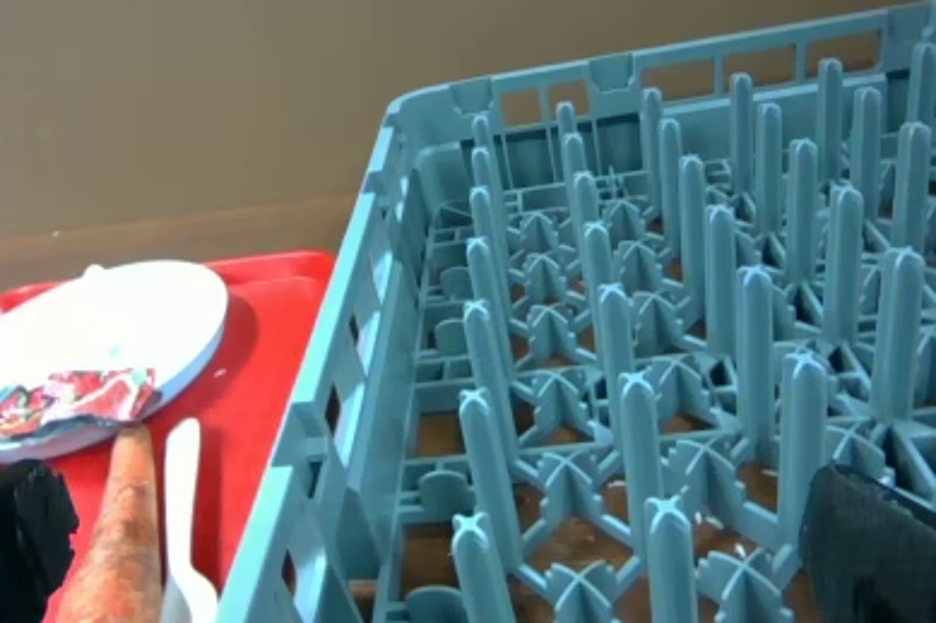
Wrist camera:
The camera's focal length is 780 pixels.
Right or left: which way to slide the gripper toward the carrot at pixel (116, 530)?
In this image, the carrot at pixel (116, 530) sits on the gripper's left.
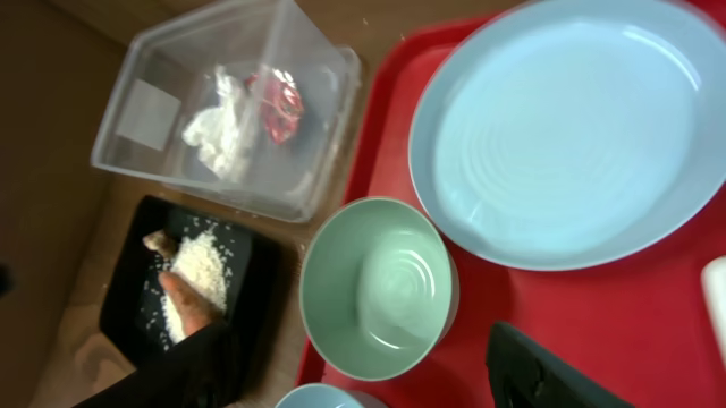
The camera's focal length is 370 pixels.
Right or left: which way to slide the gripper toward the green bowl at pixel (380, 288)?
In this image, the green bowl at pixel (380, 288) sits on the gripper's right.
